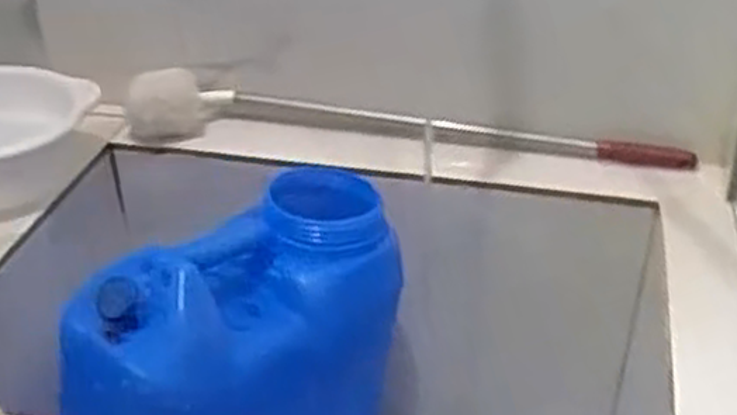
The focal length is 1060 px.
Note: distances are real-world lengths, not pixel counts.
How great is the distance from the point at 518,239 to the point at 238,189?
301 mm

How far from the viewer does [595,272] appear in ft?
3.62

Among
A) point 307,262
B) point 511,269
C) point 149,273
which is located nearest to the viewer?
point 149,273

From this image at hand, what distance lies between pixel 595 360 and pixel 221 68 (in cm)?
52.6

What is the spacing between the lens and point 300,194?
1.05 m

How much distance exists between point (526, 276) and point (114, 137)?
1.558 feet

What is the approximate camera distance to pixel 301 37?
1182 mm

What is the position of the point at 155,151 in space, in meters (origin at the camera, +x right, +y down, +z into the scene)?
(-0.231, -0.062, 1.154)

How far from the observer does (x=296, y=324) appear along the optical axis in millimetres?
969

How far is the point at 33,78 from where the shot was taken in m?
1.12

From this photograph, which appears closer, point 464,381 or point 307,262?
point 307,262

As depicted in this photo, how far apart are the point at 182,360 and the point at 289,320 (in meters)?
0.12

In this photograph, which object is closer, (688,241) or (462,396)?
(688,241)

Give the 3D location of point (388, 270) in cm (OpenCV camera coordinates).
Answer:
(2.0, 6.0, 102.3)

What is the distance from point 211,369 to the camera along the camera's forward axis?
89.0 cm

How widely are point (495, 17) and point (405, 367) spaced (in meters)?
0.40

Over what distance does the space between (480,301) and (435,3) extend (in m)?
0.32

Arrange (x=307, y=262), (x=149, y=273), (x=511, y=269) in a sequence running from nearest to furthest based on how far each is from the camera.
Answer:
(x=149, y=273) < (x=307, y=262) < (x=511, y=269)

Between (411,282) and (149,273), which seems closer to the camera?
(149,273)

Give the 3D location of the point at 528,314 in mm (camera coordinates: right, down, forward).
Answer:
(171, 114, 1139)

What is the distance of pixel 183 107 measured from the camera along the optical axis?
1.18m

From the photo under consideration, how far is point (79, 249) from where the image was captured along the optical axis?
1114 mm

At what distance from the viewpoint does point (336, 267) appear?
99.4cm
